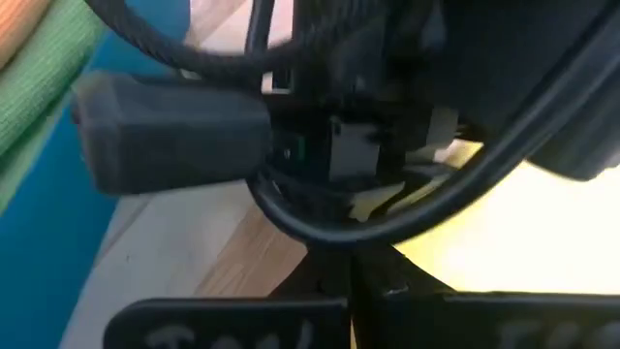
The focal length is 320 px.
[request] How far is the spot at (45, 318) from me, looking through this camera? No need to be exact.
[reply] It's about 5 inches away.
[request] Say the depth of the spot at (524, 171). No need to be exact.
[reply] I'd estimate 8 inches.
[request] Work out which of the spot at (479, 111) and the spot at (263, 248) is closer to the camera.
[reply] That's the spot at (479, 111).
